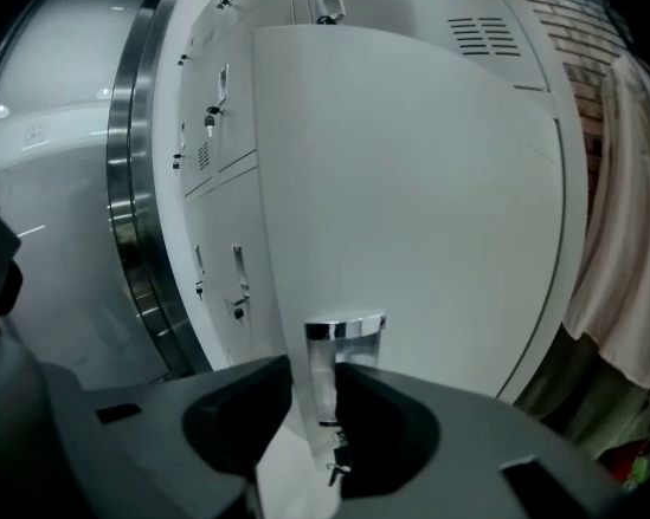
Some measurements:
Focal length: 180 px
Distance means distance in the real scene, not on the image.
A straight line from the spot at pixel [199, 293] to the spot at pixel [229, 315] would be 20.9 cm long.
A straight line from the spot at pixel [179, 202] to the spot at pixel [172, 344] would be 68.3 cm long.
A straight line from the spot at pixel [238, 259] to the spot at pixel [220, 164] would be 22.1 cm long.
